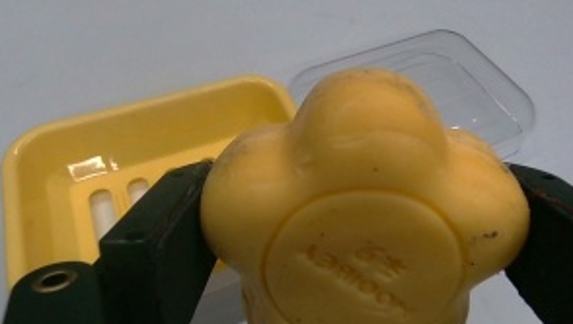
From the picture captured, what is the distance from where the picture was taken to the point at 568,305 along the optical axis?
0.074 metres

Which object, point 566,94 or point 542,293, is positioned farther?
point 566,94

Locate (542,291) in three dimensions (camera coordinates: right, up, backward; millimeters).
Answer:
(51, -26, -80)

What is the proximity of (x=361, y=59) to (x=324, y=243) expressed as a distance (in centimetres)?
36.0

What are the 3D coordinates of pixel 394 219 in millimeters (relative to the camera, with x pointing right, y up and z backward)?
(19, -10, -72)

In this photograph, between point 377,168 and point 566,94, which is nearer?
point 377,168

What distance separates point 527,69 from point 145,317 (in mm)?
442

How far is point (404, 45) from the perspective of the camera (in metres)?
0.428

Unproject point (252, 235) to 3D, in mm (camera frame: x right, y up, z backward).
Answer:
(-6, -13, -77)

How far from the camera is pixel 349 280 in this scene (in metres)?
0.078

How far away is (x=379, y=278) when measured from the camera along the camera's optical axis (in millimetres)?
77

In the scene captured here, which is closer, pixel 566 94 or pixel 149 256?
pixel 149 256

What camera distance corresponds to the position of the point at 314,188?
0.237 ft

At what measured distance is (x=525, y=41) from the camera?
427 millimetres

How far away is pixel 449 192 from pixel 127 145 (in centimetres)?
27.1

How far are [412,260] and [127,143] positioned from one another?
26.7 cm

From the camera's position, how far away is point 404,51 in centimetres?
42.2

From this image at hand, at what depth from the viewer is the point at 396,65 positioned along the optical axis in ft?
1.348

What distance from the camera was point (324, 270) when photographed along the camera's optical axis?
78 millimetres

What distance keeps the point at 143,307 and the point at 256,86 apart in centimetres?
25.4
